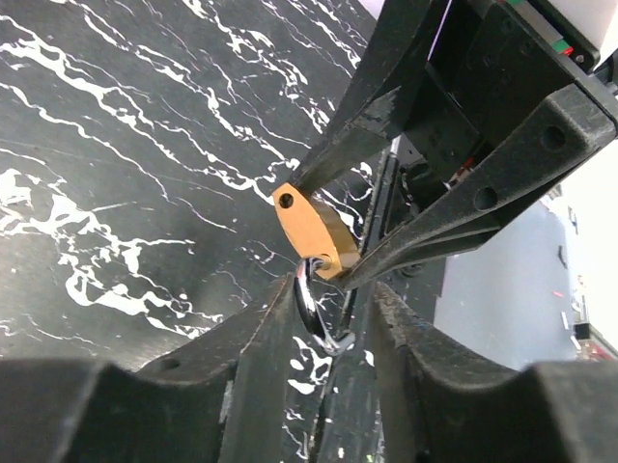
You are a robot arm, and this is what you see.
The point at (182, 125) or the point at (419, 72), which one's closer? I'd say the point at (419, 72).
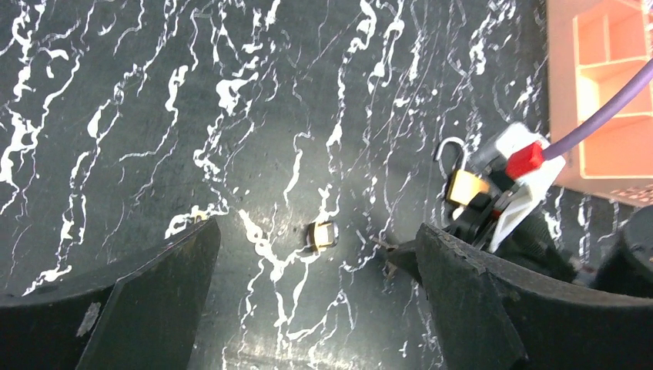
The point at (240, 233) or the point at (483, 119), which one's closer? I'd say the point at (240, 233).
